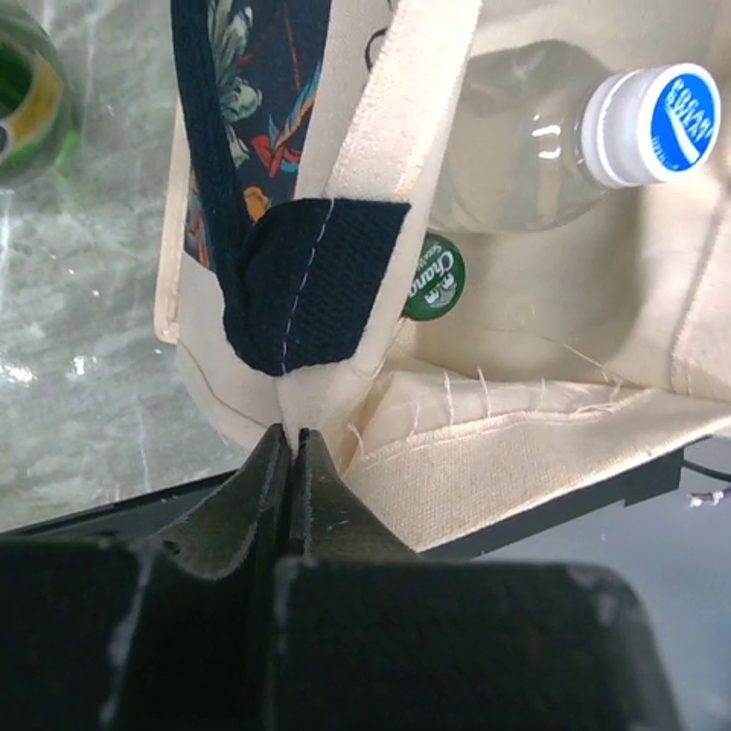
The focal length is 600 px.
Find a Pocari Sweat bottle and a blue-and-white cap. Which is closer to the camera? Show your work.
Pocari Sweat bottle: at (556, 130), depth ≈ 17.2 cm
Blue-and-white cap: at (651, 121), depth ≈ 15.1 cm
Compare the depths: 15.1 < 17.2
Closer to the camera: blue-and-white cap
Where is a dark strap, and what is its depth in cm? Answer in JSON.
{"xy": [299, 274], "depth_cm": 11.5}
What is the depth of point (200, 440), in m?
0.348
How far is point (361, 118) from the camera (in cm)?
10.8
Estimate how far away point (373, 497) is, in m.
0.148
